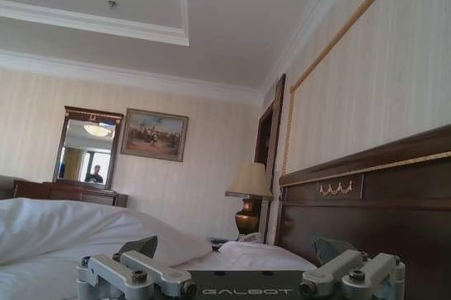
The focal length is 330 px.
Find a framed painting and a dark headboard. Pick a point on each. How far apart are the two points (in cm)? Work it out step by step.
Framed painting: at (154, 135), depth ≈ 417.9 cm
Dark headboard: at (409, 198), depth ≈ 98.3 cm
Difference across the image ≈ 150.5 cm
Depth difference = 417.9 - 98.3 = 319.6 cm
Distance = √(difference across the image² + depth difference²) = √(150.5² + 319.6²) = 353.3 cm
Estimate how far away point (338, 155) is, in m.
1.64
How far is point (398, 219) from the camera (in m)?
1.02
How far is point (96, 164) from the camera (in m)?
4.07
